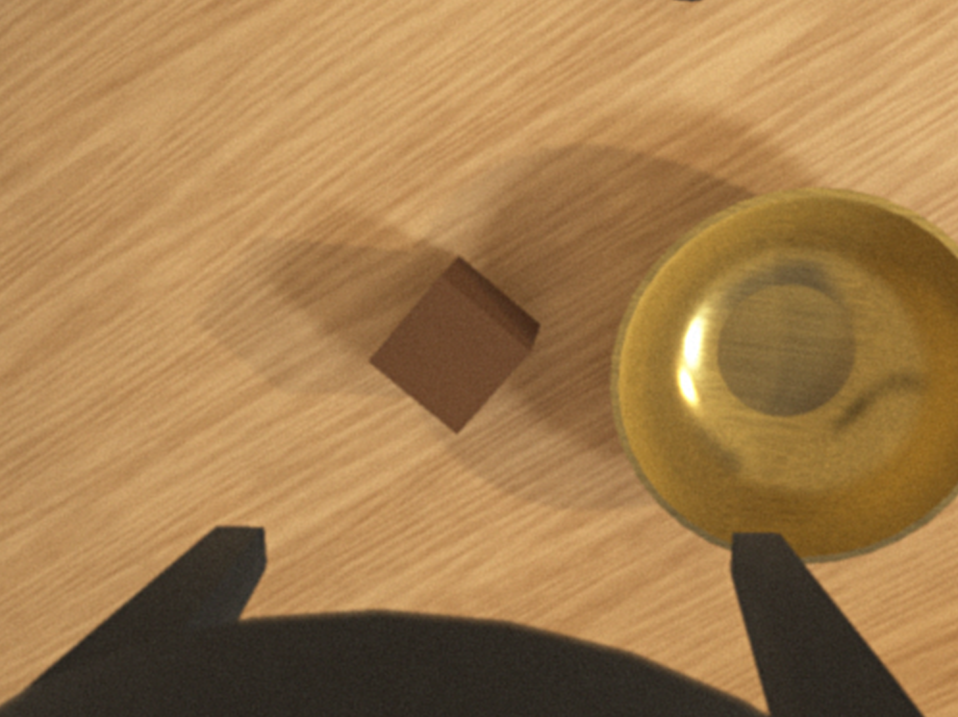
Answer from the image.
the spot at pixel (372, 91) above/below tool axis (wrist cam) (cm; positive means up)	5.8
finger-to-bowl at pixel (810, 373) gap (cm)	27.0
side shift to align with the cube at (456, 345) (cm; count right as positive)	-3.1
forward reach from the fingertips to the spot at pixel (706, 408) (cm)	24.3
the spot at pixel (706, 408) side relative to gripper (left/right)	right
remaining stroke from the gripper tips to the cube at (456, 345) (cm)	21.1
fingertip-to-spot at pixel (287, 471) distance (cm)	29.6
